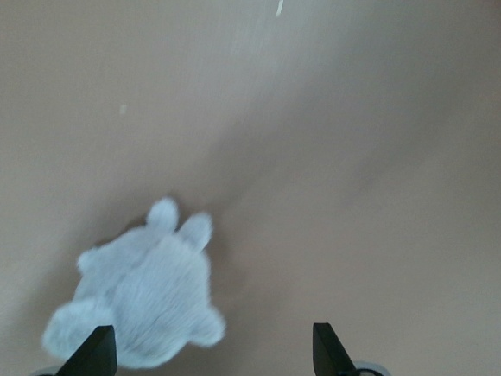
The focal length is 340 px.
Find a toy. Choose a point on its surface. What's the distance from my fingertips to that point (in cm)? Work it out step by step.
Where the fingertips would meet: at (215, 329), depth ≈ 16.4 cm
Toy: at (143, 286), depth ≈ 21.8 cm
Forward = object depth − fingertip depth = 21.8 − 16.4 = 5.4 cm
Right of the fingertips ≈ -5.0 cm
Down from the fingertips ≈ -0.8 cm
Total distance = √(forward² + right² + down²) = √(5.4² + (-5.0)² + (-0.8)²) = 7.4 cm
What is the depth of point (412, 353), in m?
0.302
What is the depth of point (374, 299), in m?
0.288
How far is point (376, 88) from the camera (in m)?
0.252
